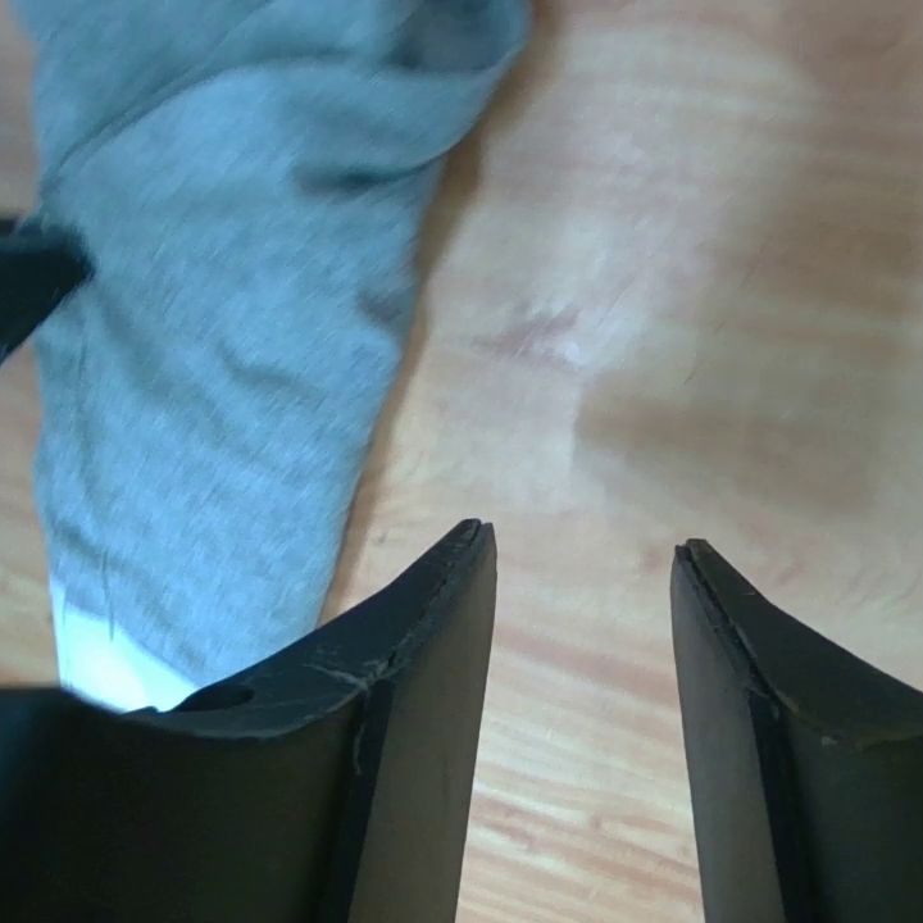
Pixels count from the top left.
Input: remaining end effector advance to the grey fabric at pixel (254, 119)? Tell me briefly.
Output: About 2.2 inches, forward only.
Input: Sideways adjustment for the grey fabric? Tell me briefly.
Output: Close to 2.3 inches to the left.
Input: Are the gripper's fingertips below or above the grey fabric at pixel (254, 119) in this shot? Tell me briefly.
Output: The gripper's fingertips appear below the grey fabric at pixel (254, 119) in the shot.
